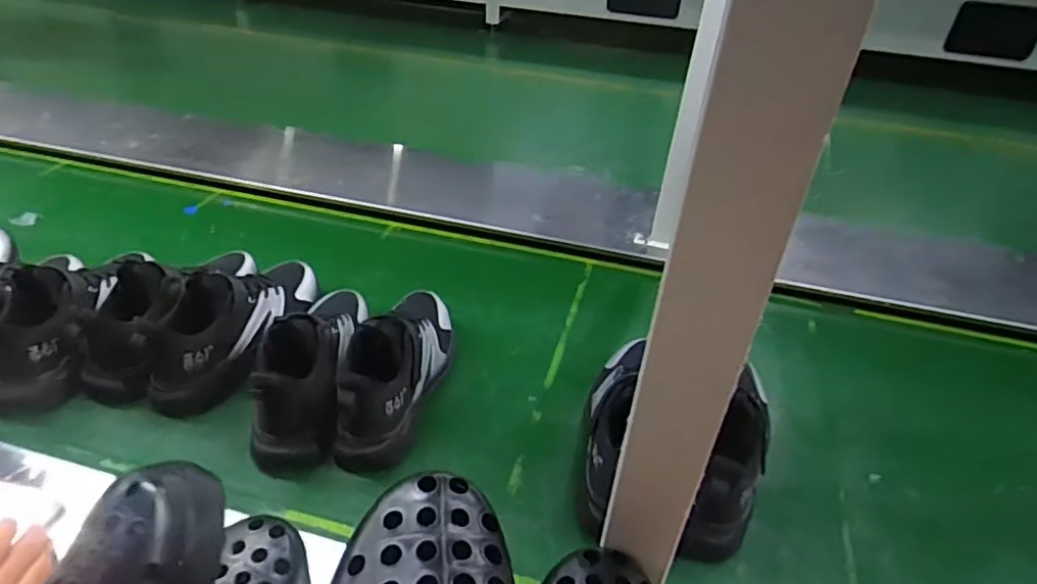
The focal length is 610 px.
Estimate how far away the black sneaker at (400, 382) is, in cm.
70.8
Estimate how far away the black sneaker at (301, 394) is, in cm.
70.2
